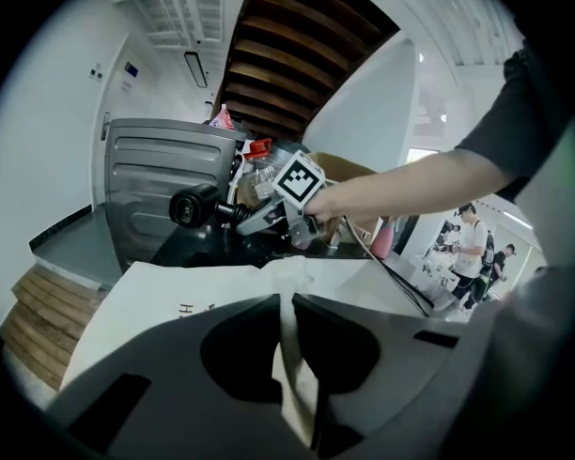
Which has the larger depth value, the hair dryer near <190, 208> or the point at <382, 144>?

the point at <382, 144>

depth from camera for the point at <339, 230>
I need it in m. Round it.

0.48 metres

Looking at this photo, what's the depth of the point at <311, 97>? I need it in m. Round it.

1.34 metres

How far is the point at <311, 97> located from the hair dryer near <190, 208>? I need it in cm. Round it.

201 centimetres

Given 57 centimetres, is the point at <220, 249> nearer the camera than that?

yes

